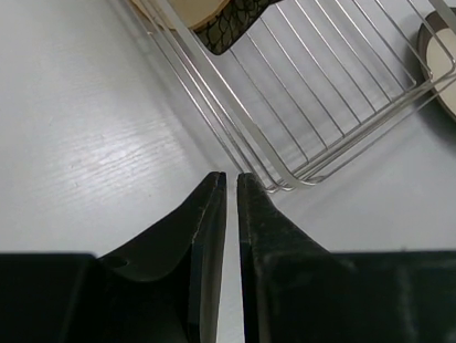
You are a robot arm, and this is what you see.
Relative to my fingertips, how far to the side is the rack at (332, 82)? 11.1 cm right
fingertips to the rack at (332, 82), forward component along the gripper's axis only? approximately 29.5 cm
